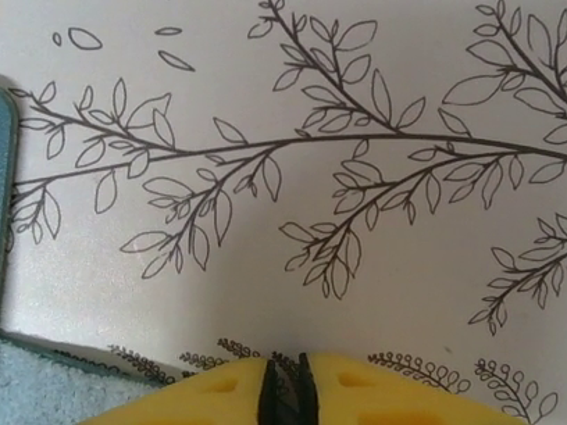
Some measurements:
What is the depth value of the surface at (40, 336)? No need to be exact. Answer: 4 inches
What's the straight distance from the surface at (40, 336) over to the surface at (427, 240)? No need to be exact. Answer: 3 inches
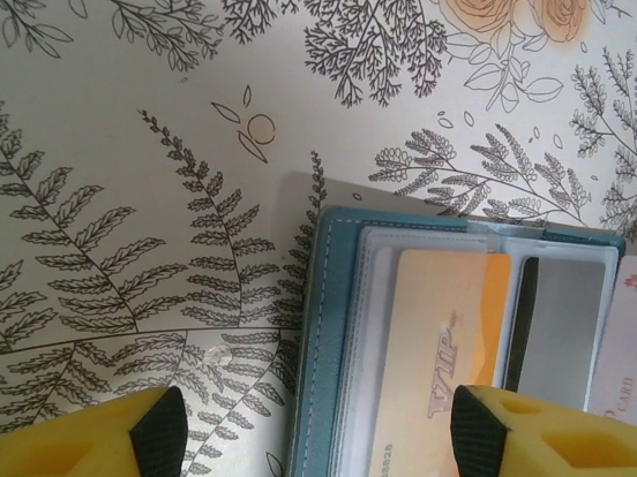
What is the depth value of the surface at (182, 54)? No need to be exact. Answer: 4 inches
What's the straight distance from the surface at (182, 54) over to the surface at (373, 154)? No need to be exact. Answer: 2 inches
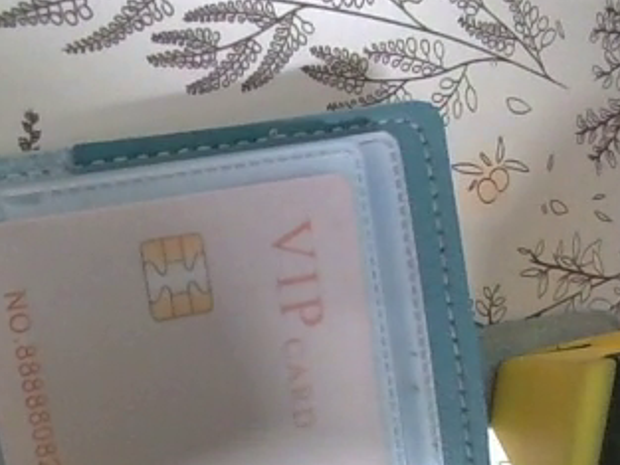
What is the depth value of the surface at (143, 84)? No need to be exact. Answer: 5 inches
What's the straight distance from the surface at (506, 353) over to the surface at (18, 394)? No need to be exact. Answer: 4 inches
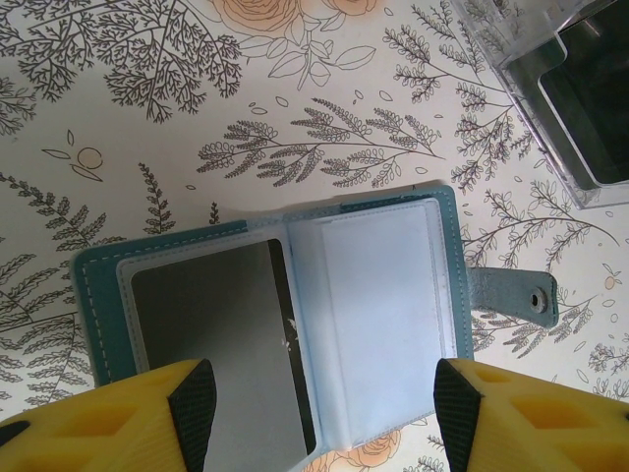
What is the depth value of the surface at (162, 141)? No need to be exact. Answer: 5 inches
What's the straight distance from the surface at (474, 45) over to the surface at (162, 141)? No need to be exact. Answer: 6 inches
